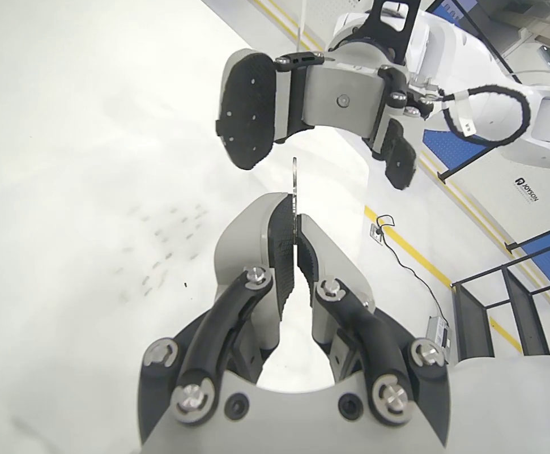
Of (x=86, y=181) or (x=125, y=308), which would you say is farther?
(x=86, y=181)

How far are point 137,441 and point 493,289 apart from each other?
3340 millimetres

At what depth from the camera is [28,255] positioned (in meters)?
0.203

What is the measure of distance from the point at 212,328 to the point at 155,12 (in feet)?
1.745

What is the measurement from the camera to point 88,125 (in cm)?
27.6

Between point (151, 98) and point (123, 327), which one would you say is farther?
point (151, 98)

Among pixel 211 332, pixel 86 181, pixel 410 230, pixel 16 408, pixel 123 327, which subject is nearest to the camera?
pixel 211 332

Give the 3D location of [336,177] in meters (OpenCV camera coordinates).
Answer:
(0.120, -0.097, 0.519)

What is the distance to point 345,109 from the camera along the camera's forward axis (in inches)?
6.67

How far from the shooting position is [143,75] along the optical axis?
0.346m

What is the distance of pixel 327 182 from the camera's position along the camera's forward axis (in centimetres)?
48.8

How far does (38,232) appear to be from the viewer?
0.701 feet

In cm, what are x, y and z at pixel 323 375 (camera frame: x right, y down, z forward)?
(5.5, 16.9, 30.6)

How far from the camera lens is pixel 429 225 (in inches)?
94.86

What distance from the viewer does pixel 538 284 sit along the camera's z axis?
142.57 inches

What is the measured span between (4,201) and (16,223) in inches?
0.78

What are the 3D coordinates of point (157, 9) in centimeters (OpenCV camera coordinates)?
(-19.1, -35.1, 42.8)

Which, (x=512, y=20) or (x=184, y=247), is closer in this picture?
(x=184, y=247)

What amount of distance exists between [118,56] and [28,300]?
11.83 inches

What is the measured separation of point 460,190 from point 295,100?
410.2 cm

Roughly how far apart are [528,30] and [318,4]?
4078mm

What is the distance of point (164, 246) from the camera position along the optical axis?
26.4 cm

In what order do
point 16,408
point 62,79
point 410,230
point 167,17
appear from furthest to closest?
point 410,230
point 167,17
point 62,79
point 16,408
